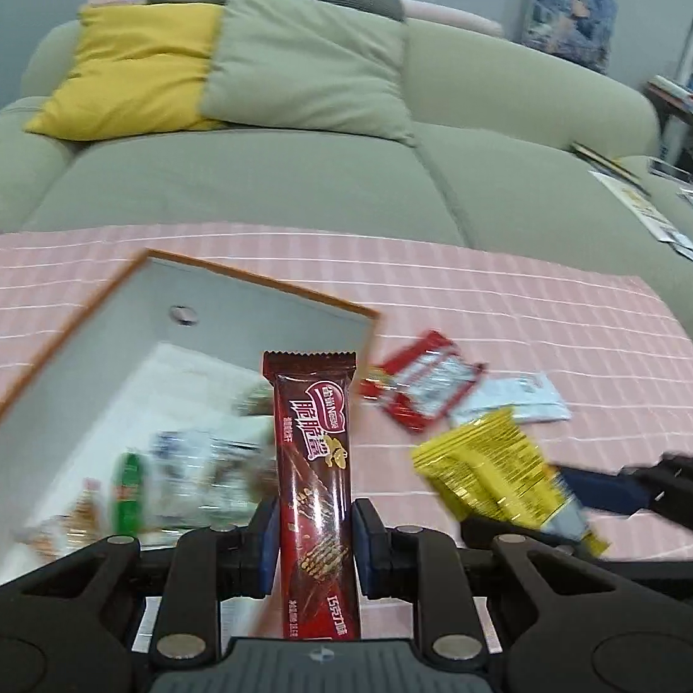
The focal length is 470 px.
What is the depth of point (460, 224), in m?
0.72
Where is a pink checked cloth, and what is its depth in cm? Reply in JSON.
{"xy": [639, 390], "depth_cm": 49.4}
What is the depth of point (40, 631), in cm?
5.7
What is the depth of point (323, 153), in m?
0.78
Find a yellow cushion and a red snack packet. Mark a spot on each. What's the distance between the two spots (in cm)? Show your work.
Yellow cushion: at (137, 77), depth ≈ 75.0 cm
Red snack packet: at (425, 379), depth ≈ 42.8 cm
Difference in the image plane ≈ 79.7 cm
Depth difference = 75.0 - 42.8 = 32.2 cm
Straight-line distance = sqrt(difference in the image plane^2 + depth difference^2) = sqrt(79.7^2 + 32.2^2) = 86.0 cm
